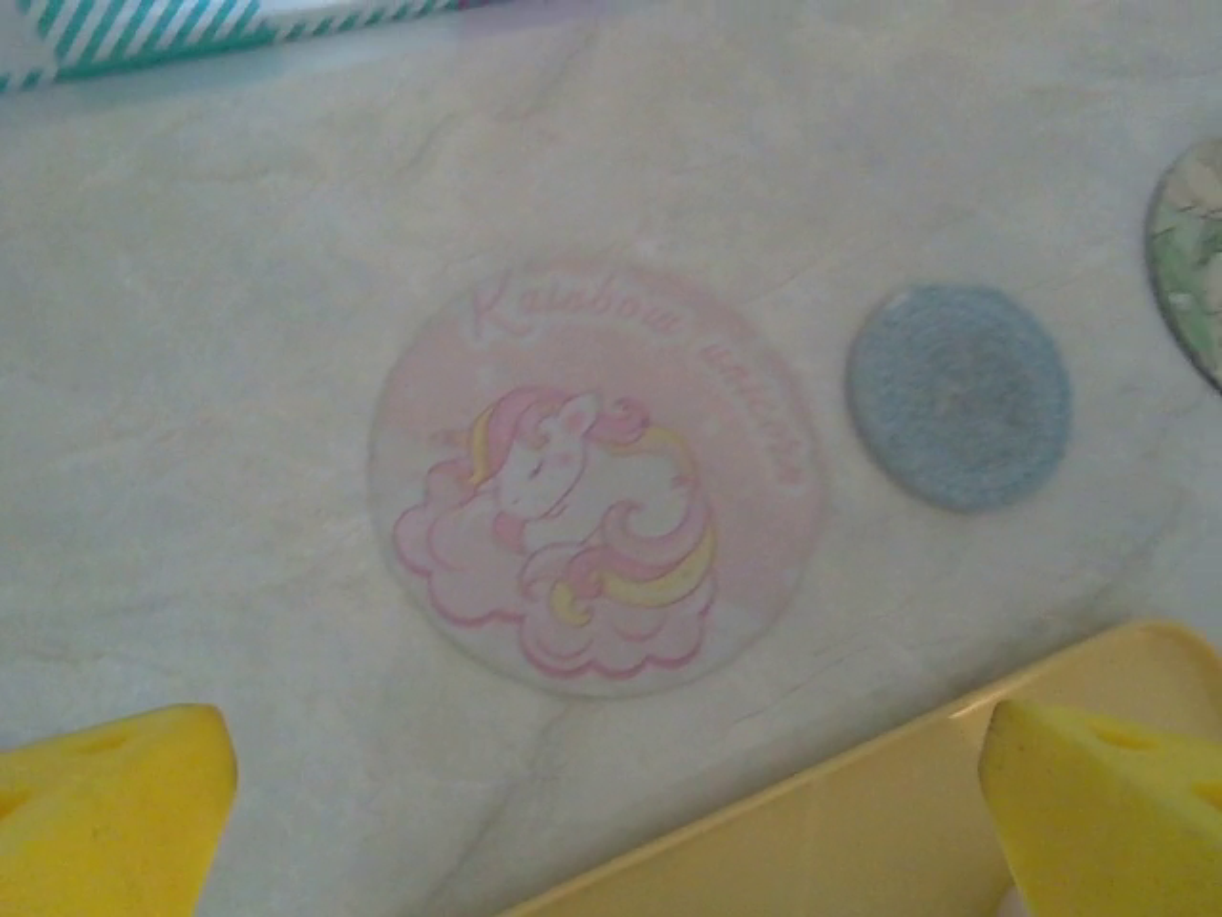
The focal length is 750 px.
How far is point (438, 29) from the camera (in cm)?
34.5
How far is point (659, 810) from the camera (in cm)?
27.4
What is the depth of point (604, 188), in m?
0.334
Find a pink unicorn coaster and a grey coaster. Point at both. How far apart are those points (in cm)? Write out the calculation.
Pink unicorn coaster: pixel (602, 497), depth ≈ 29.9 cm
Grey coaster: pixel (959, 396), depth ≈ 33.0 cm
Difference across the image ≈ 16.4 cm
Depth difference = 33.0 - 29.9 = 3.1 cm
Straight-line distance = sqrt(difference across the image^2 + depth difference^2) = sqrt(16.4^2 + 3.1^2) = 16.7 cm
